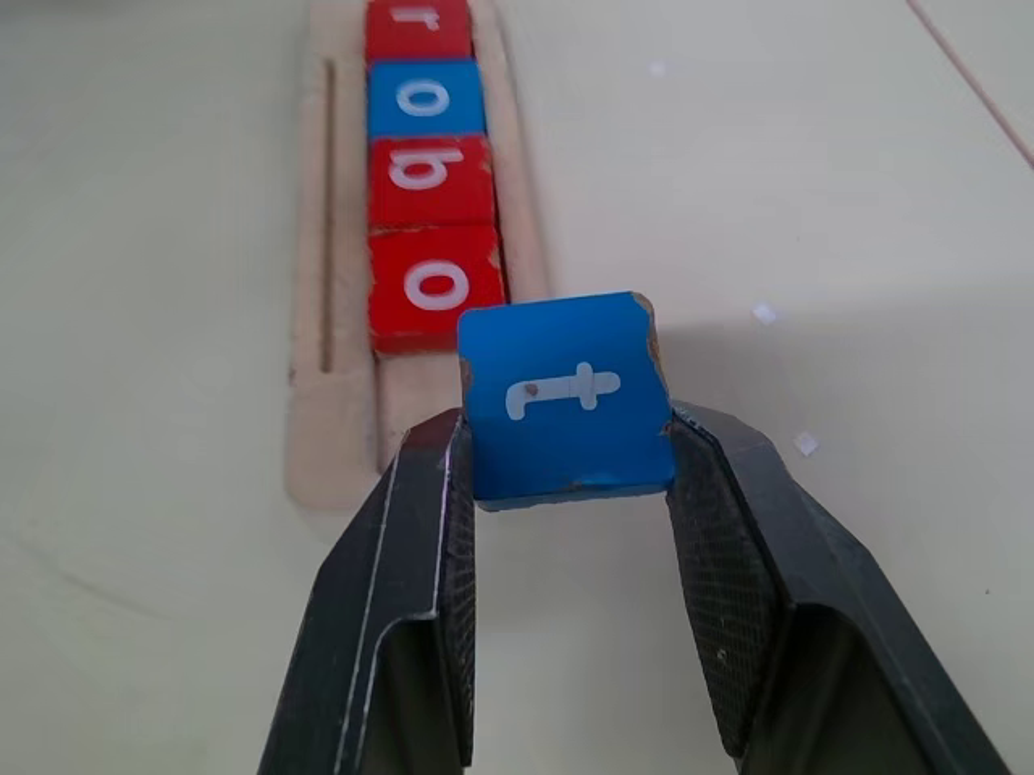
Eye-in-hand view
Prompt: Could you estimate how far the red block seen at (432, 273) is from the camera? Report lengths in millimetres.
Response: That's 151 millimetres.

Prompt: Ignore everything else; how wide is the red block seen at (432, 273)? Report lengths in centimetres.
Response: About 3.1 centimetres, judging by the image.

